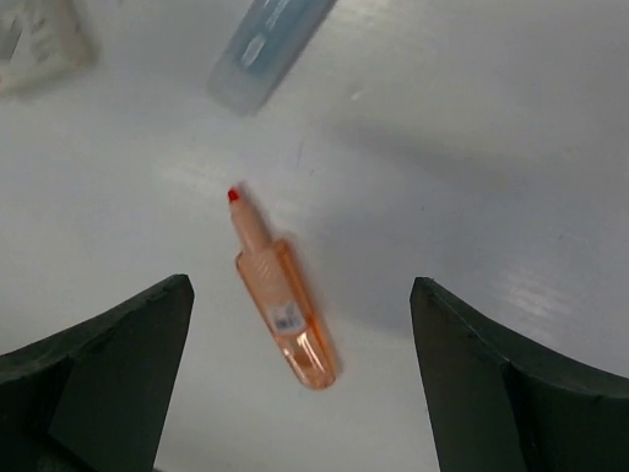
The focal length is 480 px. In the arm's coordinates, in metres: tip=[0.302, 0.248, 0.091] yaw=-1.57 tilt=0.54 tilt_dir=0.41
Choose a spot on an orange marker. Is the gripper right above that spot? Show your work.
Orange marker: pixel (282, 304)
Where the gripper would land: (344, 208)
Error right in the image ≈ -0.027 m
Error up in the image ≈ -0.047 m
Image right, in the arm's axes = (cos(yaw), sin(yaw)) = (cos(-1.57), sin(-1.57)) = (0.001, -1.000)
Image up, in the arm's axes = (-sin(yaw), cos(yaw)) = (1.000, 0.001)
Move = error right * image right + error up * image up = -0.027 * (0.001, -1.000) + (-0.047) * (1.000, 0.001) = (-0.047, 0.027) m
New position = tip + move = (0.302, 0.248) + (-0.047, 0.027) = (0.255, 0.275) m
Length of the move = sqrt((-0.047)^2 + 0.027^2) = 0.054 m
Lined up (within 0.02 m)? 0.054 >= 0.02, so no
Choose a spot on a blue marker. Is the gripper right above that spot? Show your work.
Blue marker: pixel (288, 15)
Where the gripper would land: (344, 208)
Error right in the image ≈ -0.021 m
Error up in the image ≈ 0.080 m
Image right, in the arm's axes = (cos(yaw), sin(yaw)) = (cos(-1.57), sin(-1.57)) = (0.001, -1.000)
Image up, in the arm's axes = (-sin(yaw), cos(yaw)) = (1.000, 0.001)
Move = error right * image right + error up * image up = -0.021 * (0.001, -1.000) + 0.080 * (1.000, 0.001) = (0.080, 0.021) m
New position = tip + move = (0.302, 0.248) + (0.080, 0.021) = (0.382, 0.269) m
Length of the move = sqrt(0.080^2 + 0.021^2) = 0.083 m
Lined up (within 0.02 m)? 0.083 >= 0.02, so no
